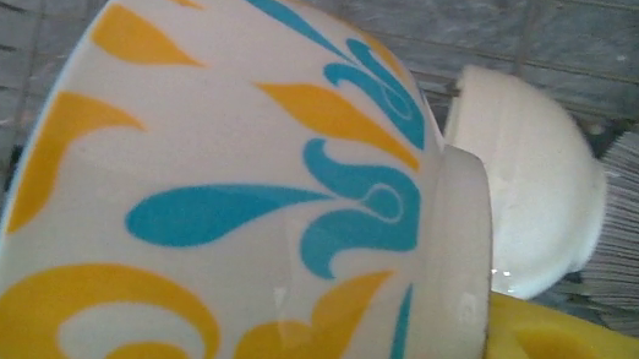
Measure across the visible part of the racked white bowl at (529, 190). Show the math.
Real size ≈ 8.6 cm
Opposite edges: (500, 73), (563, 276)
Apparent size = sqrt((563 - 500)^2 + (276 - 73)^2) = 213 px
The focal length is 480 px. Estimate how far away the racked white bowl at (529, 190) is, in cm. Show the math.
Depth = focal length * real size / apparent size = 480 * 8.6 / 213 = 19.4 cm
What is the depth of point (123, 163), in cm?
5.3
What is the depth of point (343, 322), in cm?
5.5
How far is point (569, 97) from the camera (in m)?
0.299
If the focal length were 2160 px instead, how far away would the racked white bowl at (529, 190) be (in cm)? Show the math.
Depth = focal length * real size / apparent size = 2160 * 8.6 / 213 = 87.2 cm
